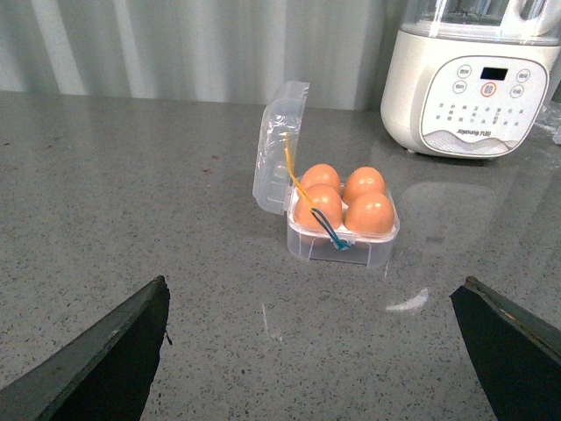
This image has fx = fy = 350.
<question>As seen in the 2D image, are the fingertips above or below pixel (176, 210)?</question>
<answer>below</answer>
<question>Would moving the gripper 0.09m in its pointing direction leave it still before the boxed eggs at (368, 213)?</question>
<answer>yes</answer>
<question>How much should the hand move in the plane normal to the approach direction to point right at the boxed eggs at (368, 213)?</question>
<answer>right: 0.066m; down: 0.076m</answer>
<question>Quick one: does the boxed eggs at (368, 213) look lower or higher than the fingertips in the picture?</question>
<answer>higher</answer>
